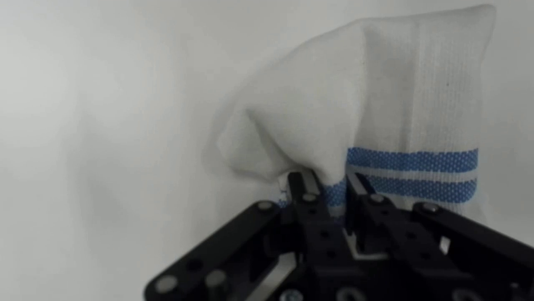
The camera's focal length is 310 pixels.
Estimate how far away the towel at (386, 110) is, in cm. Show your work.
Physical size ≈ 11.6 cm
Edge pixels: (234, 108), (480, 112)
Size in pixels = √((480 − 234)² + (112 − 108)²) = 246 px
Distance from the camera = focal length × physical size ÷ size in pixels = 310 × 11.6 ÷ 246 = 14.6 cm
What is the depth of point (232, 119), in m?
0.16
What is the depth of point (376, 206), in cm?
12.6
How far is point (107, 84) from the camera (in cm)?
19.0
